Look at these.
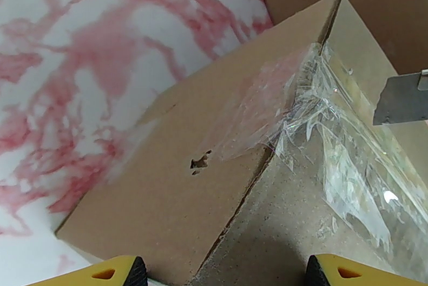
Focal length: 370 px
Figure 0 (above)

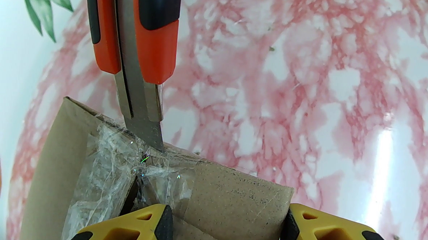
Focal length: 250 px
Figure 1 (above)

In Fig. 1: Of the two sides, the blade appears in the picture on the left.
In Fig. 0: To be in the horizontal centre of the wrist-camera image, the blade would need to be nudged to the left.
